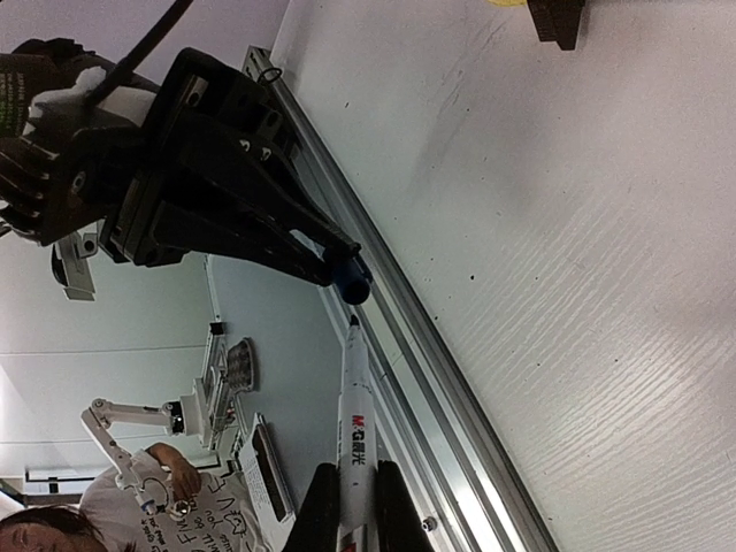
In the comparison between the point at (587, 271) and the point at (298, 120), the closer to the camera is the point at (587, 271).
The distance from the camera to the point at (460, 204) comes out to 25.1 cm.
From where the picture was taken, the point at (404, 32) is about 29.2 cm away.
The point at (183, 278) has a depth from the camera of 138.8 cm.
